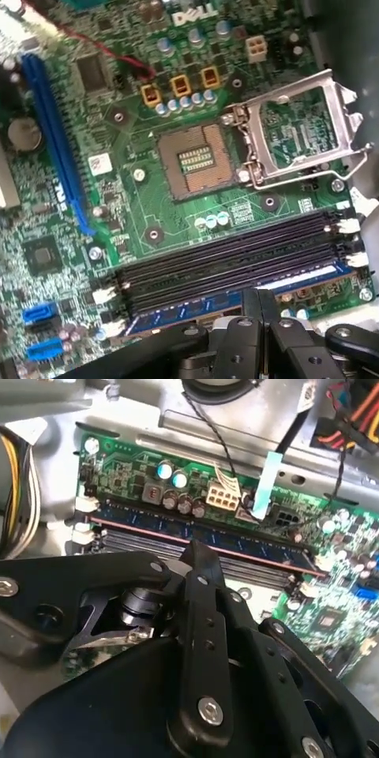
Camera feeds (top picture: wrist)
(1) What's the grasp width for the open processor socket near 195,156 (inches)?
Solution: 1.5 inches
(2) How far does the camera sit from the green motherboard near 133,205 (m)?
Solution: 0.207 metres
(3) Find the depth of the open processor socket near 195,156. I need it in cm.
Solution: 20.5 centimetres
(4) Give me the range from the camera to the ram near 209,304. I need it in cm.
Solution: 19.3 centimetres
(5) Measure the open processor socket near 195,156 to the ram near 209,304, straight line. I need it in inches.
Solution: 3.5 inches
